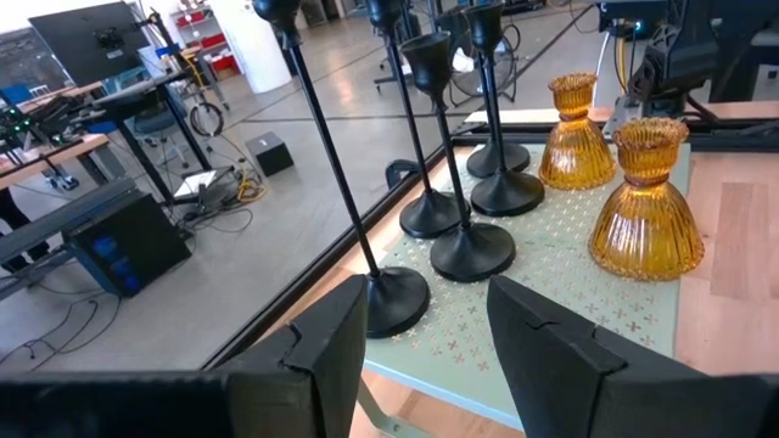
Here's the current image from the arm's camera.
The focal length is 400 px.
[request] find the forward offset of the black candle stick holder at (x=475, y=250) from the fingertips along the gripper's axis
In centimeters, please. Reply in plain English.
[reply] The remaining forward travel before the fingers are even with the black candle stick holder at (x=475, y=250) is 18.2 centimeters.
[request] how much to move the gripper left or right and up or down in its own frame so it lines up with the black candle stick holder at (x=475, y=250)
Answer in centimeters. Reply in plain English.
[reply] Aligning the claw with the black candle stick holder at (x=475, y=250) in the tool frame takes 5.3 centimeters right and 6.8 centimeters down.
